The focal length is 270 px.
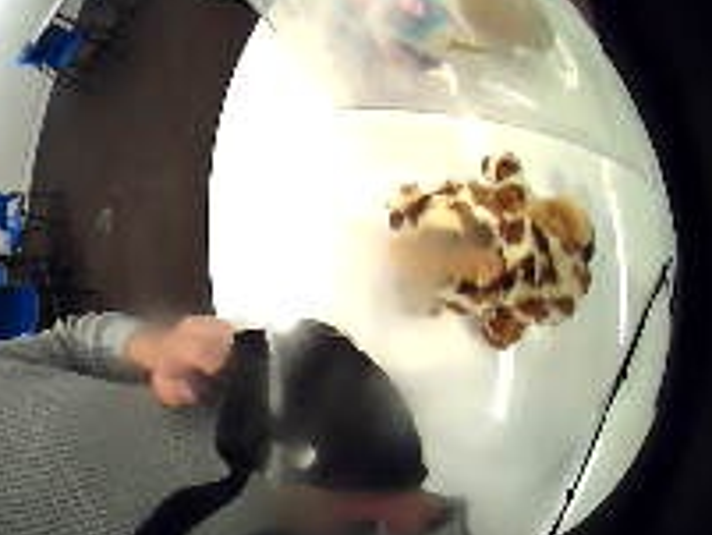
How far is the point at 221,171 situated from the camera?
0.281 meters

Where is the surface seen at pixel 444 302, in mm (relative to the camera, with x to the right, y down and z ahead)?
(70, 26, 226)

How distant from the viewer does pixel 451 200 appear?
0.197 meters

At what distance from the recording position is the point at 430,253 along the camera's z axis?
0.206m

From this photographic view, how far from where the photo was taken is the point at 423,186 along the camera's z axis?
243 millimetres

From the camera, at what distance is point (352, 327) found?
0.796ft

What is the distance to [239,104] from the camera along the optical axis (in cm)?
28.2

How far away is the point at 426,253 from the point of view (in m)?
0.208

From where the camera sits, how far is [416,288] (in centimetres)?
23.5

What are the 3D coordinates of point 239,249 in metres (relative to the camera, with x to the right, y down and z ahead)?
(-0.119, -0.020, 0.271)

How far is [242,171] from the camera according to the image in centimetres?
27.6
